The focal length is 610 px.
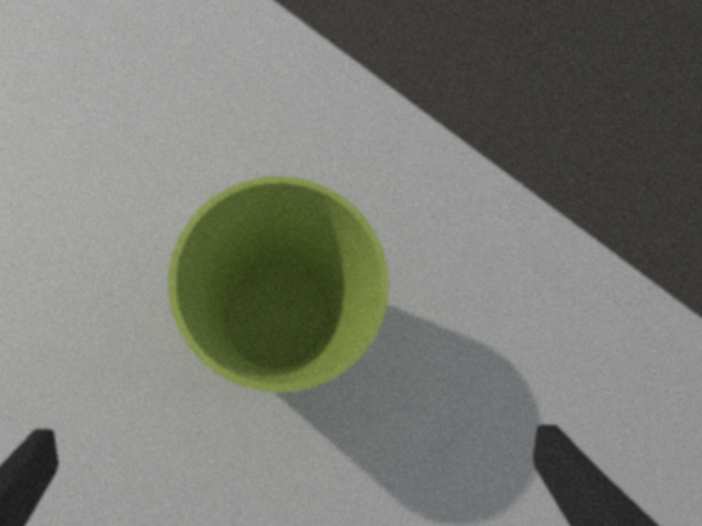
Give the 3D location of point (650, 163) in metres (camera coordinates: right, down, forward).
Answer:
(0.529, -0.180, 1.133)

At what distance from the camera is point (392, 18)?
44.92 inches

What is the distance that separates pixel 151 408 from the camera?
0.301 meters

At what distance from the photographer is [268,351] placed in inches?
12.30

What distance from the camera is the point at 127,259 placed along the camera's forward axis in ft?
1.043

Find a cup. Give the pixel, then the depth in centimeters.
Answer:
(278, 284), 32.2 centimeters

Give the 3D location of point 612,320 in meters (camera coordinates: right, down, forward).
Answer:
(0.140, 0.031, 0.346)

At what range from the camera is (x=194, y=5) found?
14.24 inches

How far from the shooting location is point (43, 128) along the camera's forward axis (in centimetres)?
32.9

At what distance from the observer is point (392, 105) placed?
36.2 centimetres

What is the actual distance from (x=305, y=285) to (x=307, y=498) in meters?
0.105

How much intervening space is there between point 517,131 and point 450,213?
32.58 inches

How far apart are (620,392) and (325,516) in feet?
0.547

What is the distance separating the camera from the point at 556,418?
12.94 inches
